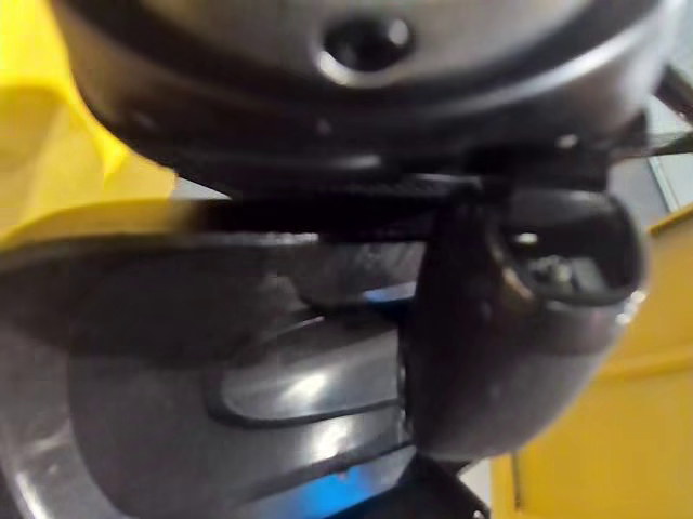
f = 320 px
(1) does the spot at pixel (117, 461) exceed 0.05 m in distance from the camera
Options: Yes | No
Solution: Yes
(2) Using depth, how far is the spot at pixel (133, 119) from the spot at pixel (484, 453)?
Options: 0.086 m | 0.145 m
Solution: 0.086 m
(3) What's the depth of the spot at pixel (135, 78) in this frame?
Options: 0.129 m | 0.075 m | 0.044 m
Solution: 0.044 m
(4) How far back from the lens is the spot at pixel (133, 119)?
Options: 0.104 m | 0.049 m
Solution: 0.049 m
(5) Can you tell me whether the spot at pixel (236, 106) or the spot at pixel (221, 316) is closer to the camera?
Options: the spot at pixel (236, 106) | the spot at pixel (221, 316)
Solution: the spot at pixel (236, 106)
